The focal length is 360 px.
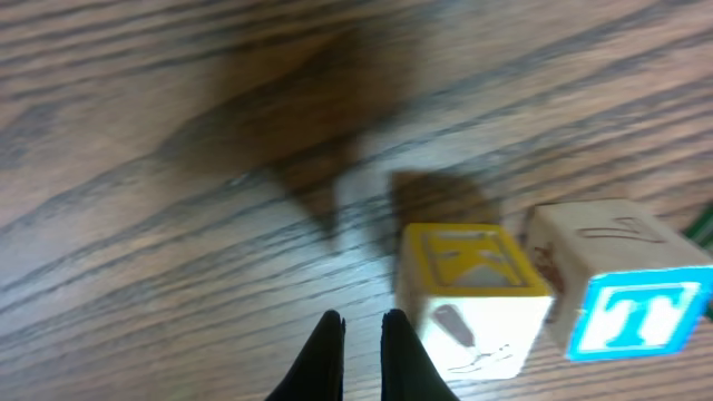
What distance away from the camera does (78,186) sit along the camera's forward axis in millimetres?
94

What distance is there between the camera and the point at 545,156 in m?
0.096

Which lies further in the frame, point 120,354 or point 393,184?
point 120,354

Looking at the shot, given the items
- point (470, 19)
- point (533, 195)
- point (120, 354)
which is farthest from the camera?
point (120, 354)

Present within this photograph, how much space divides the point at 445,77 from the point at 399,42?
0.013 meters

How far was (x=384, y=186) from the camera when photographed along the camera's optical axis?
0.323ft

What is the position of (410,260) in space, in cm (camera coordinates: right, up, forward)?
(1.4, -1.5, 9.5)

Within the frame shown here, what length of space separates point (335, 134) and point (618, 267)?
7.2 centimetres

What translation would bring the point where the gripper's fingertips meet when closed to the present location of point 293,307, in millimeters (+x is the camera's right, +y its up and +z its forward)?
(-20, -2, 25)

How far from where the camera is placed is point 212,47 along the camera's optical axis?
79mm

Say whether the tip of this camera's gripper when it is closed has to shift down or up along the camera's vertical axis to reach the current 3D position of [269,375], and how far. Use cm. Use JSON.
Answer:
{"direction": "down", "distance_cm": 3.3}

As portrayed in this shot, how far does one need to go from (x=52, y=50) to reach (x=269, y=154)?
0.166 ft

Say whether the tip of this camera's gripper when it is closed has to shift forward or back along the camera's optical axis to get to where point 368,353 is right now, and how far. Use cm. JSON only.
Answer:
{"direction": "forward", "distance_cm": 3.8}

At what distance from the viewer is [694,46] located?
8.3 centimetres

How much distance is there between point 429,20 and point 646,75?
55mm

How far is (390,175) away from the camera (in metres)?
0.097

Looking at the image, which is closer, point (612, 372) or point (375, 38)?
point (375, 38)

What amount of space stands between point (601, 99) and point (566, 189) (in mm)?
25

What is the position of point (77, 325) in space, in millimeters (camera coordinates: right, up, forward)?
(-94, -42, 120)

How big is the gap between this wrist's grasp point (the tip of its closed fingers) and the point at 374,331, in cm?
3.5

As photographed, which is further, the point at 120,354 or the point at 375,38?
the point at 120,354

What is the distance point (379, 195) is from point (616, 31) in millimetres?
67

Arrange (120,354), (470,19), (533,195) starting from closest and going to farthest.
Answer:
(470,19)
(533,195)
(120,354)

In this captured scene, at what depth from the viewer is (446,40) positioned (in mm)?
81

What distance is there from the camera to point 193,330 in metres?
0.123

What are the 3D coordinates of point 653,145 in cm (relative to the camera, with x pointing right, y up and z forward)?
(7.9, 1.5, 9.5)

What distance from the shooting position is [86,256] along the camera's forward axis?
10.6 cm
